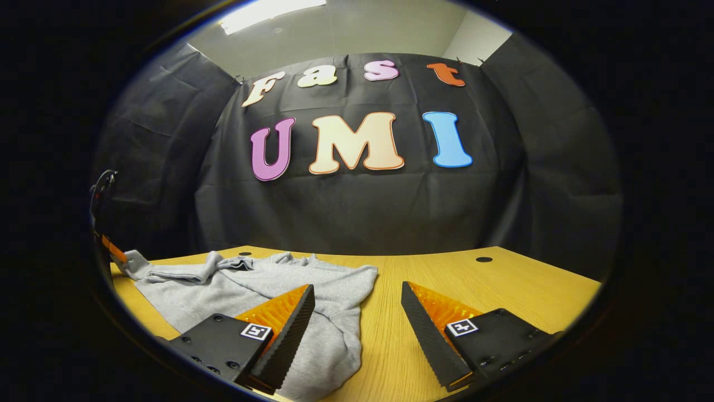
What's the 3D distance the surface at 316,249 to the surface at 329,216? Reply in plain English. About 171 mm apart.
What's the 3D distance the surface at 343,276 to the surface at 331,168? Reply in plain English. About 476 mm apart.
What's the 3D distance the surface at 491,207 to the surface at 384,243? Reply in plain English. About 482 mm apart.
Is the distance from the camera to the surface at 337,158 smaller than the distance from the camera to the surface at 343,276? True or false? false
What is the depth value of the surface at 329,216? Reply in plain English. It's roughly 705 mm from the lens.
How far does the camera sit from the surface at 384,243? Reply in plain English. That's 664 mm.
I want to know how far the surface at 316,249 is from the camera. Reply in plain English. 714 mm or so.
